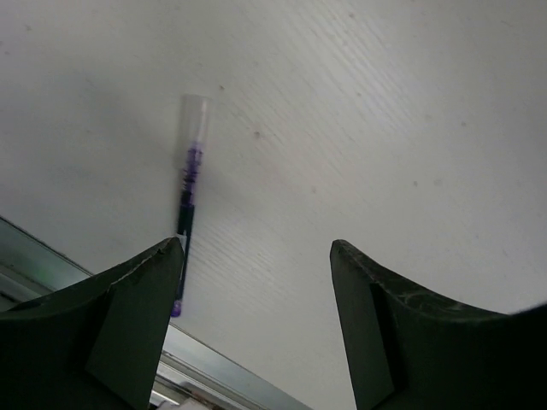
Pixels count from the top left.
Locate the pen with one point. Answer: (x=189, y=175)
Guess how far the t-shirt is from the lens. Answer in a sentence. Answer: I'd need a view that shows the t-shirt, and this one doesn't.
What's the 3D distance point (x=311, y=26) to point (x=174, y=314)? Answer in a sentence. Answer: The real-world distance between point (x=311, y=26) and point (x=174, y=314) is approximately 19.9 centimeters.
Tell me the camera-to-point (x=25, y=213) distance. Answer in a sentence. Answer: The depth of point (x=25, y=213) is 18.7 centimeters.
